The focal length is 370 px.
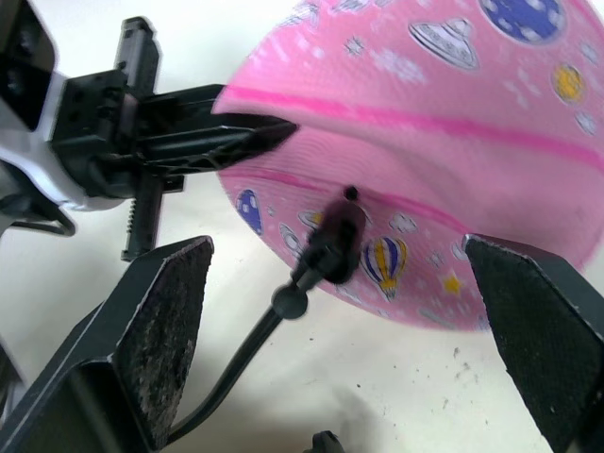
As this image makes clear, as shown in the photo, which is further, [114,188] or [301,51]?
[114,188]

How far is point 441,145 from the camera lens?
10.1 cm

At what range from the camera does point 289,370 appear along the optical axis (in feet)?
0.782

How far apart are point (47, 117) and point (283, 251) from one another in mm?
119

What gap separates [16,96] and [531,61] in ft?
0.602

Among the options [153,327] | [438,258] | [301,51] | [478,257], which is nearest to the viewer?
[153,327]

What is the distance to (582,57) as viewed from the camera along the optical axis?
0.328 feet

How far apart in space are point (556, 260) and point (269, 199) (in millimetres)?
123

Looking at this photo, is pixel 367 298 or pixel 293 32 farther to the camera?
pixel 367 298

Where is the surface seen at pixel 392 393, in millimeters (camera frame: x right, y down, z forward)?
(54, 102, 220)

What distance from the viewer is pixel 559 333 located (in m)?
0.064

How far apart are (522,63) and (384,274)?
0.094 m

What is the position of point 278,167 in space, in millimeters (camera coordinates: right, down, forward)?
(-11, -26, 170)

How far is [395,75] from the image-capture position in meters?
0.103

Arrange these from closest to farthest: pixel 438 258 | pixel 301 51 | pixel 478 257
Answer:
1. pixel 478 257
2. pixel 301 51
3. pixel 438 258

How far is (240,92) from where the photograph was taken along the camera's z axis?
0.142 meters

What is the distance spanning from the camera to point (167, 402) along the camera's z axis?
7.1 centimetres

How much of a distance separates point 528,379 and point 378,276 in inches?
3.54

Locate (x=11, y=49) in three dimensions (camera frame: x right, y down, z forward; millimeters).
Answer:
(-113, -68, 142)

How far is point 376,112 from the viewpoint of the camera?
10.6 centimetres

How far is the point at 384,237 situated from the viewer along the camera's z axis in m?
0.155

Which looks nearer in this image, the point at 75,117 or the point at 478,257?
the point at 478,257
